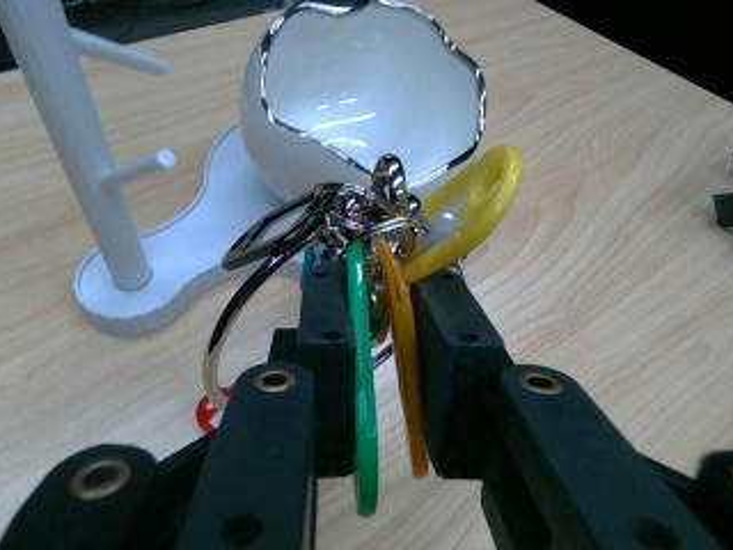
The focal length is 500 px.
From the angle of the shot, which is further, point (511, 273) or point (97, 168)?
point (511, 273)

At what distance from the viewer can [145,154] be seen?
1.109 ft

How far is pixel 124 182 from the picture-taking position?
0.634 ft

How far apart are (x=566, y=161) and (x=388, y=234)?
1.069 ft

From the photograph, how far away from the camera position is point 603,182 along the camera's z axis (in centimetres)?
38.2

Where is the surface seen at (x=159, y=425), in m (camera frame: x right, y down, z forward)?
(-0.096, 0.070, 0.223)

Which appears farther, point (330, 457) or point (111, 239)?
point (111, 239)

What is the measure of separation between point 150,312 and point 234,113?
200mm

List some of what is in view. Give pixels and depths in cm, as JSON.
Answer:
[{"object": "white egg-shaped bowl", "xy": [360, 104], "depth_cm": 33.4}]

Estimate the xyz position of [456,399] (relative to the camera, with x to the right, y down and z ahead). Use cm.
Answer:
(1.4, 2.0, 8.0)

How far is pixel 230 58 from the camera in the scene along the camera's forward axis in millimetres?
429

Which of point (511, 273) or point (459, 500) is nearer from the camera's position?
point (459, 500)

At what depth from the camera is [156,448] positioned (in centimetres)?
21.7

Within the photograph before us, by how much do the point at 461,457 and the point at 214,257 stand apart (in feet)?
0.713

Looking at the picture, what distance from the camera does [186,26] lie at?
176.7 centimetres

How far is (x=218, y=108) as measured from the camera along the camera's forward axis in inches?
15.00

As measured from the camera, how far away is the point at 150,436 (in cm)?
22.0

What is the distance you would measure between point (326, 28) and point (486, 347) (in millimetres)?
234
